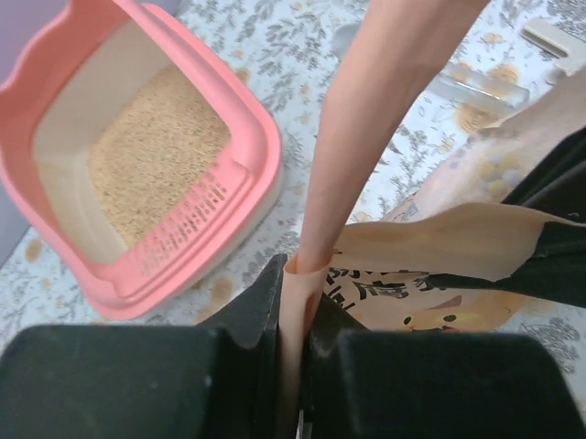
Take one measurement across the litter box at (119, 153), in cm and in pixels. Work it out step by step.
Real size ≈ 26.6 cm
Opposite edges: (36, 228), (222, 62)
Size in the image = sqrt((222 - 36)^2 + (228 - 62)^2) = 249 px
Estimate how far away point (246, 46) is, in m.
0.49
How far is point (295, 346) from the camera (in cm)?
8.5
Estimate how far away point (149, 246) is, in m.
0.36
